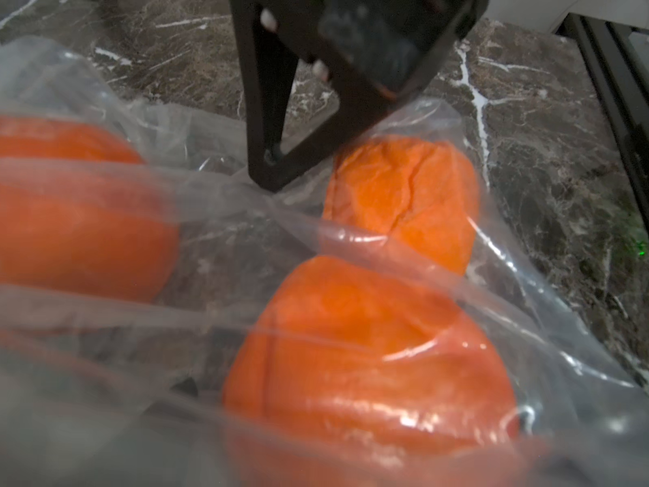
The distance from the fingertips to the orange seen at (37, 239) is 11 cm.
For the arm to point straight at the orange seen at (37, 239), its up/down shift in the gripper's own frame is 5 cm up.
